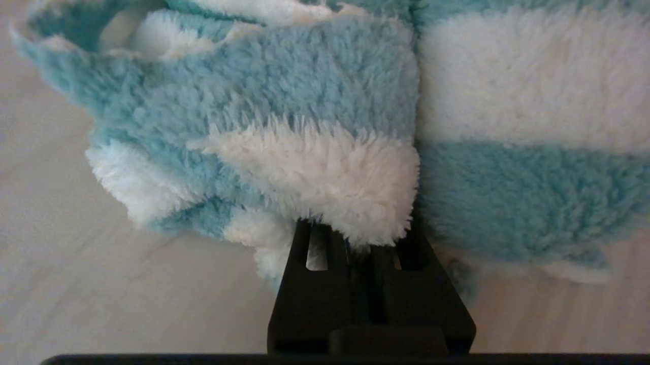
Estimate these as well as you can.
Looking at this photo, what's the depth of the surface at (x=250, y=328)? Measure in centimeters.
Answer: 12.1 centimeters
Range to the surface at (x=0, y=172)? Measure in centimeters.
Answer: 13.6 centimeters
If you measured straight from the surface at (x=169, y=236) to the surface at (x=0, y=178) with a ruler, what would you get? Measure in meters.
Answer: 0.076 meters
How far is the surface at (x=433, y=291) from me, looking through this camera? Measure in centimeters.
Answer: 7.6 centimeters
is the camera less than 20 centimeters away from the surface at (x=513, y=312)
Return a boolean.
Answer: true
